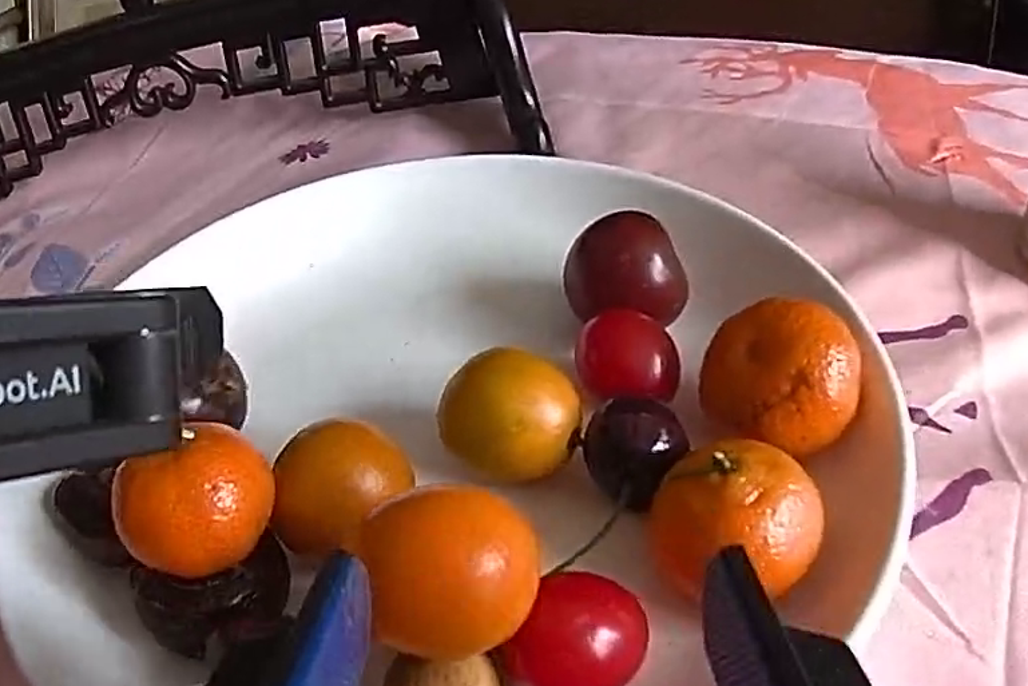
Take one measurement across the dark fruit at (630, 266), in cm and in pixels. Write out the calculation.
True size: about 3.7 cm
Opposite edges: (565, 263), (684, 269)
Size in the image = sqrt((684 - 565)^2 + (269 - 263)^2) = 119 px
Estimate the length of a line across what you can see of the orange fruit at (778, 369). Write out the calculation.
True size: about 4.3 cm
Opposite edges: (710, 343), (859, 400)
Size in the image = sqrt((859 - 710)^2 + (400 - 343)^2) = 160 px
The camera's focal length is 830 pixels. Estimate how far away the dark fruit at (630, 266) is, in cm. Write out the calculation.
Depth = focal length * true size / size in the image = 830 * 3.7 / 119 = 25.8 cm
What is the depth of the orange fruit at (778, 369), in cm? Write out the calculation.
Depth = focal length * true size / size in the image = 830 * 4.3 / 160 = 22.3 cm
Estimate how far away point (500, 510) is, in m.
0.156
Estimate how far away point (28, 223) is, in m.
0.377
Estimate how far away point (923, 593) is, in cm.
19.6
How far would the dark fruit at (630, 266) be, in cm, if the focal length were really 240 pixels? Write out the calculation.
Depth = focal length * true size / size in the image = 240 * 3.7 / 119 = 7.5 cm
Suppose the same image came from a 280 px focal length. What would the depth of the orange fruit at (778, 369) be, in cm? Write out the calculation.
Depth = focal length * true size / size in the image = 280 * 4.3 / 160 = 7.5 cm
